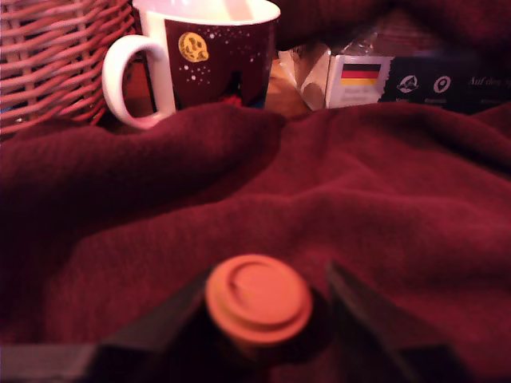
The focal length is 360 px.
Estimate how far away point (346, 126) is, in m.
0.25
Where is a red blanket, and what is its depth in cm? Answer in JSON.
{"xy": [364, 163], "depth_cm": 22.3}
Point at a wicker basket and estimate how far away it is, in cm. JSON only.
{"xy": [56, 40], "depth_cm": 17.2}
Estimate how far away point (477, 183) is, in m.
0.21
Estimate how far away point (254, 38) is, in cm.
19.0
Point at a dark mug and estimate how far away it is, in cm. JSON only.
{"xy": [210, 48], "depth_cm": 18.4}
